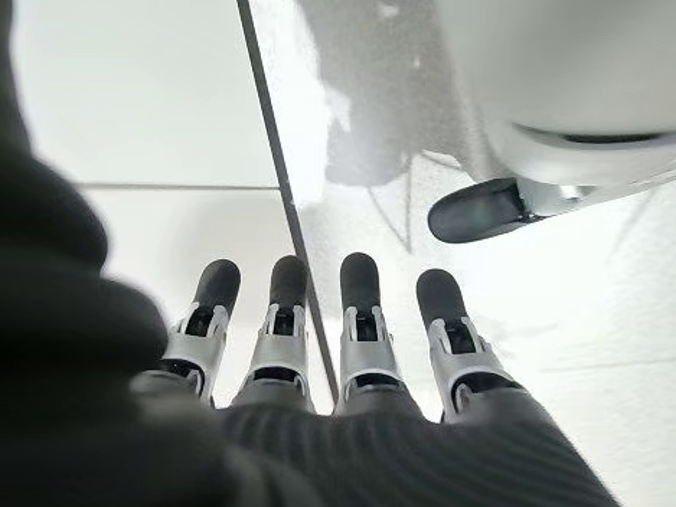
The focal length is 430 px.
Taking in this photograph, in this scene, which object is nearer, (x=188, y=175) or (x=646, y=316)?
(x=188, y=175)

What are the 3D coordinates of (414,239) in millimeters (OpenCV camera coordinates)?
(98, -17, 577)

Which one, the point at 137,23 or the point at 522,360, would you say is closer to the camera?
the point at 137,23

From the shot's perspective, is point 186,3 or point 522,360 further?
point 522,360

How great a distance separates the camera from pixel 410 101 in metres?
0.560

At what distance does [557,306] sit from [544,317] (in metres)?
0.020

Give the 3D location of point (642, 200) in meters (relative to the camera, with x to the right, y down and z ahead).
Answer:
(0.339, -0.058, 0.525)

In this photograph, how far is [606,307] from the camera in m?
0.542

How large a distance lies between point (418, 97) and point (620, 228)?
0.917 feet

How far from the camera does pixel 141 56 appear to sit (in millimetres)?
342

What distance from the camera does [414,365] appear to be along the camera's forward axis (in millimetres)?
592

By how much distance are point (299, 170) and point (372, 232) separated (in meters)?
0.133

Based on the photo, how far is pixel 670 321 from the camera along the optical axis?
529 millimetres

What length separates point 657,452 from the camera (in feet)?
1.789

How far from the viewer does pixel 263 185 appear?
485 millimetres

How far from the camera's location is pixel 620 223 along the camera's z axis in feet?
1.742

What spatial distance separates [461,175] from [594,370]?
28.9 centimetres

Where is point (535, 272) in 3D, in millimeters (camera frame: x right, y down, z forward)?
(240, 25, 555)

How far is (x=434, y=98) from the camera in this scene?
1.820 ft

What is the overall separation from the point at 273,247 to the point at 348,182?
157 mm

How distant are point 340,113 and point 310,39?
0.103 m
